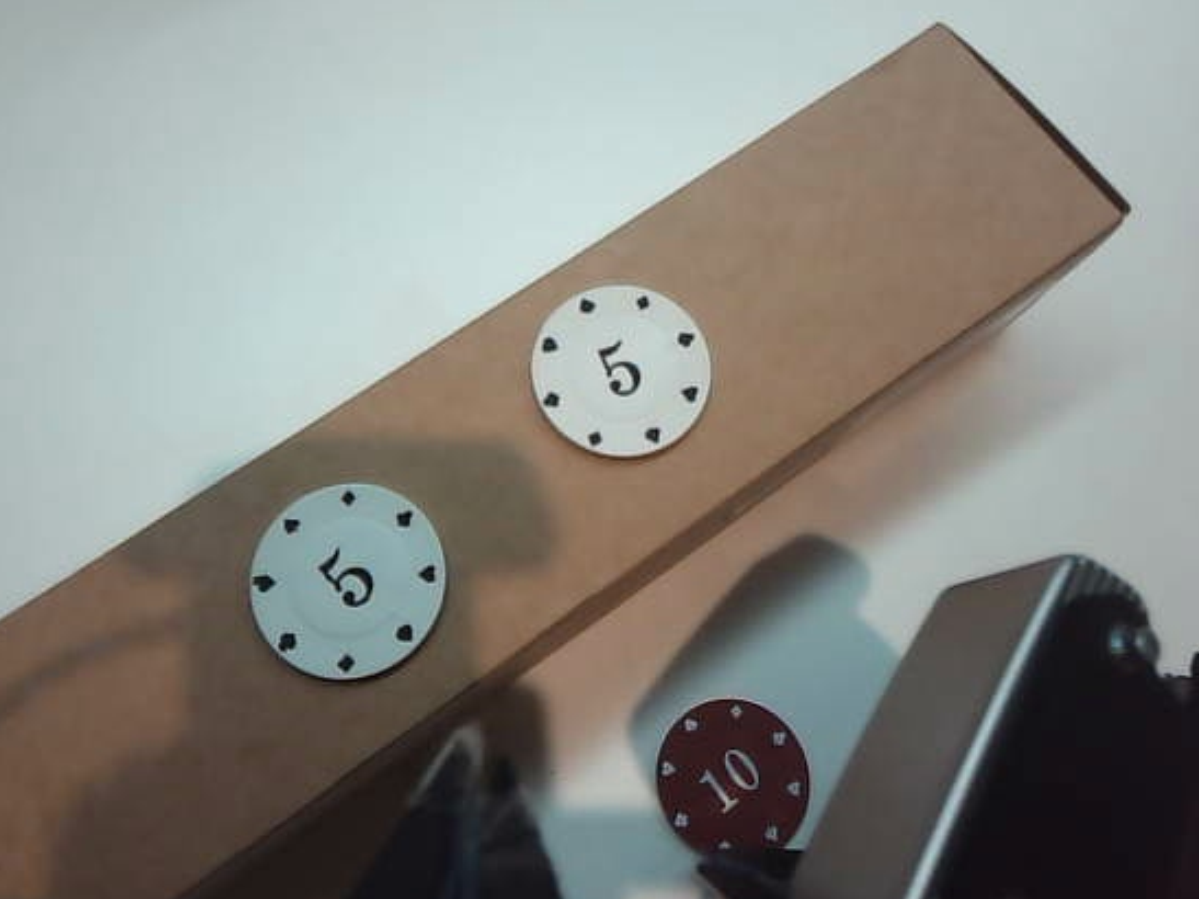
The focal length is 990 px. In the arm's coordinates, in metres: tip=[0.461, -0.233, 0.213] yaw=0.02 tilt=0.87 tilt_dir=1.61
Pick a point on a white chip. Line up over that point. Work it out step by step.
White chip: pixel (347, 577)
Where the gripper would land: (541, 788)
Offset right in the picture ≈ -0.036 m
Offset up in the picture ≈ 0.039 m
Picture right, in the arm's axes = (cos(yaw), sin(yaw)) = (cos(0.02), sin(0.02)) = (1.000, 0.020)
Picture up, in the arm's axes = (-sin(yaw), cos(yaw)) = (-0.020, 1.000)
Move = offset right × picture right + offset up × picture up = -0.036 × (1.000, 0.020) + 0.039 × (-0.020, 1.000) = (-0.037, 0.038) m
New position = tip + move = (0.461, -0.233) + (-0.037, 0.038) = (0.424, -0.195) m
Distance to move = √((-0.037)² + 0.038²) = 0.053 m
Already lined up (within 0.02 m)? 0.053 ≥ 0.02, so no
